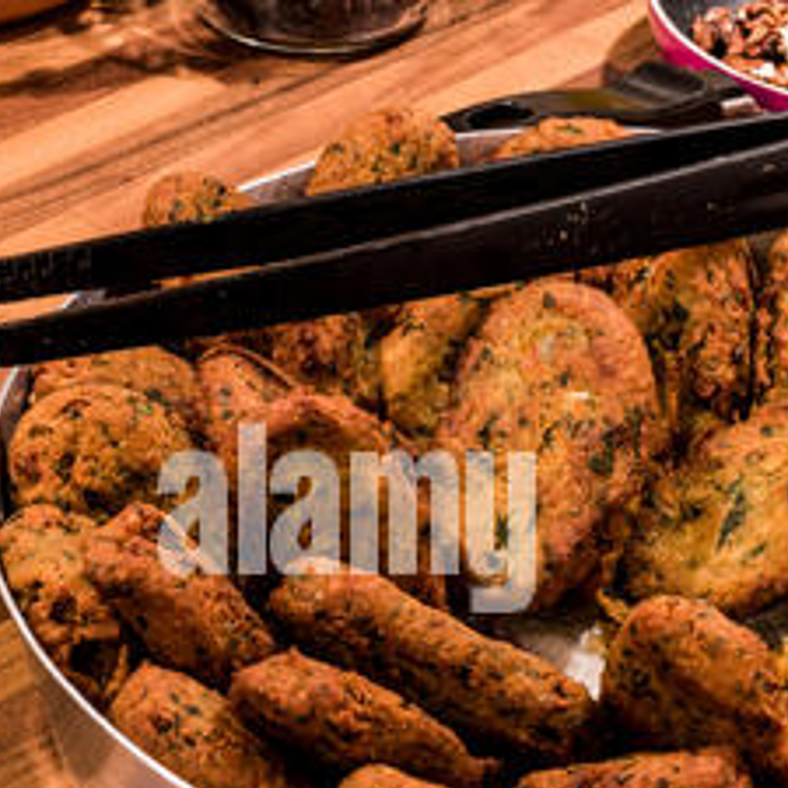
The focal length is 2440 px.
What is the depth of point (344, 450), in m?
0.559
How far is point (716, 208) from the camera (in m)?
0.557
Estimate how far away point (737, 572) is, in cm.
57.8
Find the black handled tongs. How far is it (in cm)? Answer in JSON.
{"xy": [548, 208], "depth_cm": 54.8}
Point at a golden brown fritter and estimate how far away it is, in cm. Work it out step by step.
Location: (562, 418)
Edge pixels: (544, 281), (579, 586)
Size in pixels = √((579 - 544)² + (586 - 281)²) = 307 px
True size ≈ 7.4 cm
Distance = focal length · true size / size in pixels = 2440 · 7.4 / 307 = 58.8 cm
